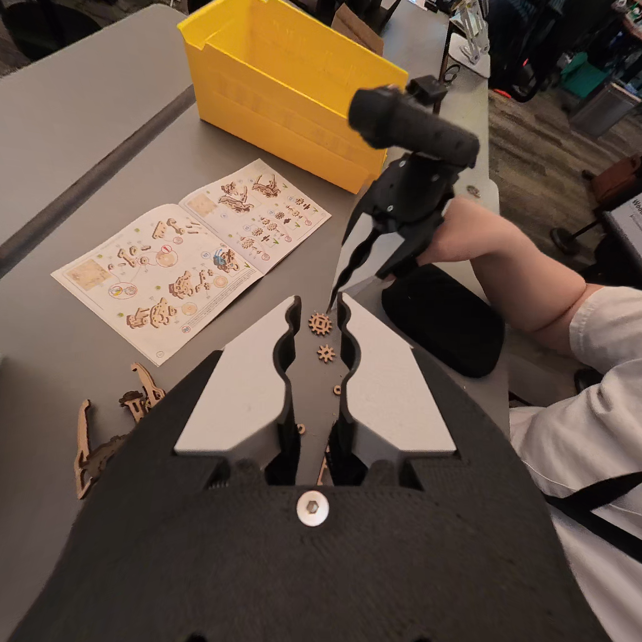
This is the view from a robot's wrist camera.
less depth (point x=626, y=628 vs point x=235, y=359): point x=235, y=359
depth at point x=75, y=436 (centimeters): 22
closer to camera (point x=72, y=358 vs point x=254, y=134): point x=72, y=358
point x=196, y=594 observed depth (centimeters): 4
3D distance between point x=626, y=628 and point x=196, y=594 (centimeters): 38
